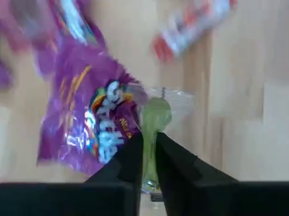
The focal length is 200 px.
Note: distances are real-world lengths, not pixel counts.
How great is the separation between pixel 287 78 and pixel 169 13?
0.355 feet

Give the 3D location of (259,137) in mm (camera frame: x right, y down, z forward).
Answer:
(88, 22, 155)

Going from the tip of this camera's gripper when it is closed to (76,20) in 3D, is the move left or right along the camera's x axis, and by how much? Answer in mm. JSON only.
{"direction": "left", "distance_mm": 58}

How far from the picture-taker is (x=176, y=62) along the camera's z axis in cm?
16.5

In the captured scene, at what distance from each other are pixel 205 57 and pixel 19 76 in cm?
16.3

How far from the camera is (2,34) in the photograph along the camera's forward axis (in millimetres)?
172

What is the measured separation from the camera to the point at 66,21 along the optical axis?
15.9 centimetres

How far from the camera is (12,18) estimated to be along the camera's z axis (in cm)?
17.1

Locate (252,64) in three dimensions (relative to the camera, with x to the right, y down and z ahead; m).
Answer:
(0.086, -0.035, 0.162)

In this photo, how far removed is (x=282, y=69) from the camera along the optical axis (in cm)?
16.1

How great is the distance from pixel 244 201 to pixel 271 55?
0.530 ft

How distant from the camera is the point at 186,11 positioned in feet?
0.56

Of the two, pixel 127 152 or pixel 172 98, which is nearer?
pixel 127 152

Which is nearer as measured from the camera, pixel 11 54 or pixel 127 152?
pixel 127 152

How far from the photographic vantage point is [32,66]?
0.556ft

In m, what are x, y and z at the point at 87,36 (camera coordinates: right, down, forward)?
(-0.047, -0.059, 0.158)

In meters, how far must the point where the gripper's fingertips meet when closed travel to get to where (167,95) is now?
0.06

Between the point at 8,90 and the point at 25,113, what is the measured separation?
0.03 meters

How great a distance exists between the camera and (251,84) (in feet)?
0.53

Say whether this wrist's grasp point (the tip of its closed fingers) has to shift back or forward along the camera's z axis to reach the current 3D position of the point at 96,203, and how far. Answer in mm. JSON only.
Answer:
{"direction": "back", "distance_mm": 75}

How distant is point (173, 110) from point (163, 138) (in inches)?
2.59

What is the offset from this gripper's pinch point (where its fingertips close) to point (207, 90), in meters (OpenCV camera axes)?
(0.048, -0.033, 0.051)

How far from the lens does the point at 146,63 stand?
166 mm

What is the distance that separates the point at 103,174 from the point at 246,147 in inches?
5.16
